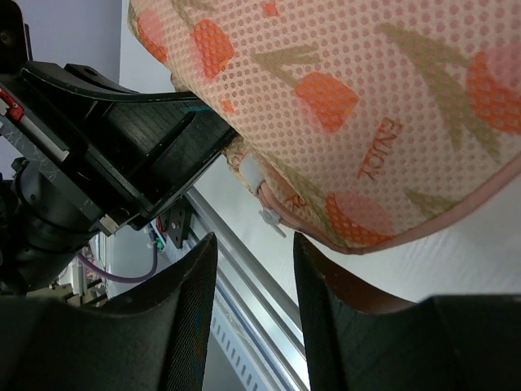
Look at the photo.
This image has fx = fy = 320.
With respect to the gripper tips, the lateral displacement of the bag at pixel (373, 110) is 4 centimetres to the right.
